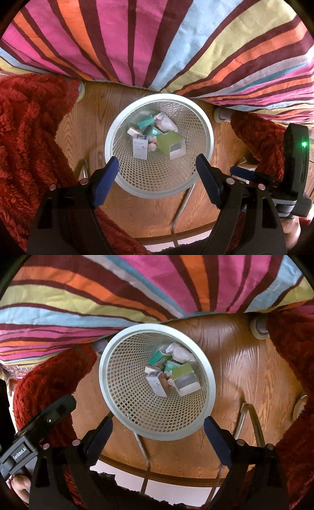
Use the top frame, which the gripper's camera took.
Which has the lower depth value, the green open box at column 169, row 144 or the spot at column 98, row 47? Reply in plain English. The closer one is the spot at column 98, row 47.
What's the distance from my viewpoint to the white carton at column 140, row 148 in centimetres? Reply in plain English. About 37 cm.
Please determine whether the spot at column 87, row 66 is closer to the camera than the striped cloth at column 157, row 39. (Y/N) N
